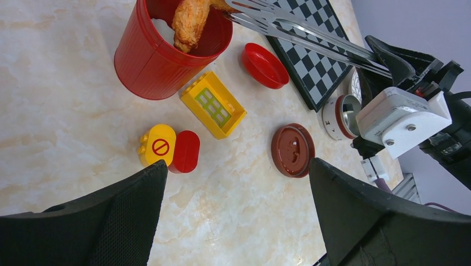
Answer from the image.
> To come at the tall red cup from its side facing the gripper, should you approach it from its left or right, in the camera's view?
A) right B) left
A
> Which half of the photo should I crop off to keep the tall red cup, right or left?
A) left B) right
B
